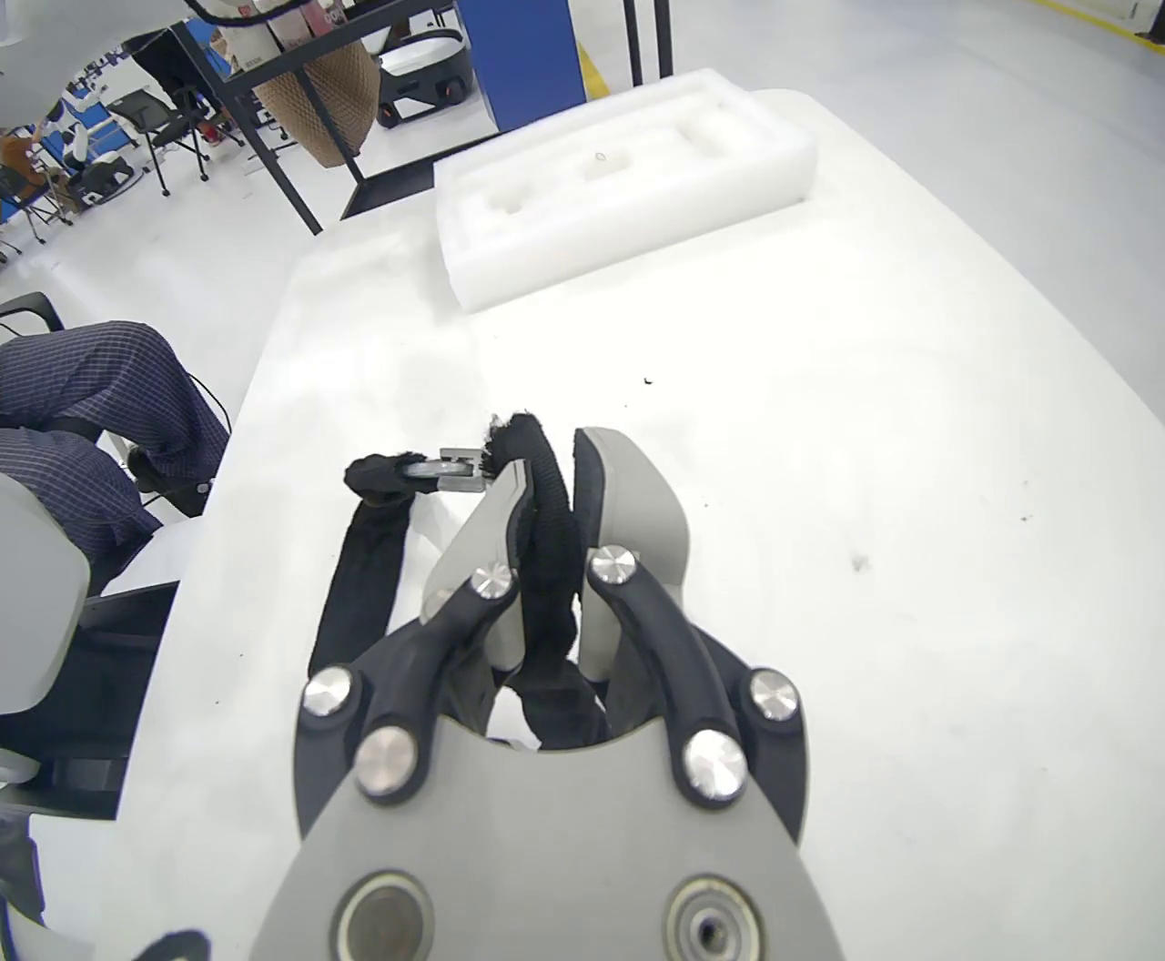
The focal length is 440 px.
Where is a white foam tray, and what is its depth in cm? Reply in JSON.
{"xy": [604, 181], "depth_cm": 35.4}
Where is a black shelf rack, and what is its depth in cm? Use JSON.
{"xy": [382, 181], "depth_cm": 110.3}
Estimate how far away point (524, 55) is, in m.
1.62
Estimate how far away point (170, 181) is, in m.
3.31
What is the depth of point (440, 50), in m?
2.58
